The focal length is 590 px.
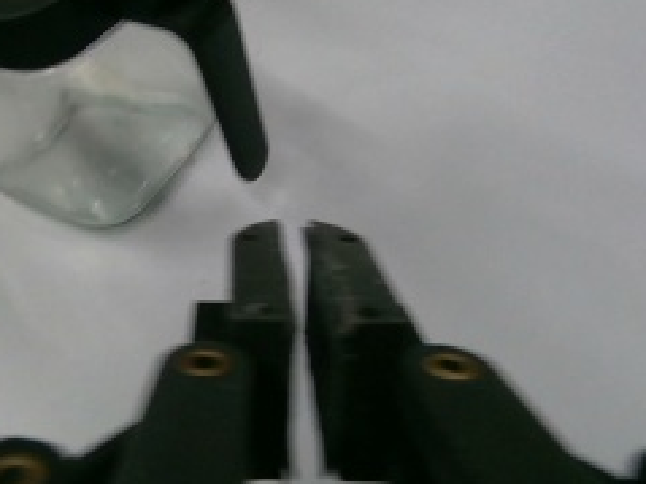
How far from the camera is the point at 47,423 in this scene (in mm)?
148

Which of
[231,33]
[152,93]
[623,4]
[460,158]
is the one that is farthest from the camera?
[623,4]

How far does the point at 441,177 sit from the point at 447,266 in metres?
0.035

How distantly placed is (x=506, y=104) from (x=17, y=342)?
0.605 feet

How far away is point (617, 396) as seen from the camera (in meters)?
0.157

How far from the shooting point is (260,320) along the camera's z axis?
74 millimetres

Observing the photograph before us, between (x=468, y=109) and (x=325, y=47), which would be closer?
(x=468, y=109)

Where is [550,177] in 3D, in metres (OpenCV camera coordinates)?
(0.072, -0.021, 0.201)

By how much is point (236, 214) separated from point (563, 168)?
0.107 meters

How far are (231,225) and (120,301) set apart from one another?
43 mm

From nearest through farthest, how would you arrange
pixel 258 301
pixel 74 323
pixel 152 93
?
1. pixel 258 301
2. pixel 74 323
3. pixel 152 93

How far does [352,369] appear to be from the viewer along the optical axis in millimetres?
75

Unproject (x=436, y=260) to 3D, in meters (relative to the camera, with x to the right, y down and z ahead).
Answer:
(0.033, 0.006, 0.182)

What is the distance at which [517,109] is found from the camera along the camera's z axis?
221 millimetres

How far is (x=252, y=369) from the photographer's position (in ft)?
0.232

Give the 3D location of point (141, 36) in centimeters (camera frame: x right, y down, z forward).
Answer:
(-8.2, -9.3, 25.5)

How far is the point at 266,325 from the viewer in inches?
2.90

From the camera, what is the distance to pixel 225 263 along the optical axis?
18.1 cm

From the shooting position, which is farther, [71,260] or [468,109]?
[468,109]

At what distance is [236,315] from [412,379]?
22 mm

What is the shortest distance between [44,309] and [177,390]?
0.128 m

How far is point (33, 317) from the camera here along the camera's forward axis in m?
0.168

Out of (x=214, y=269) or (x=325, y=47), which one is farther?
(x=325, y=47)
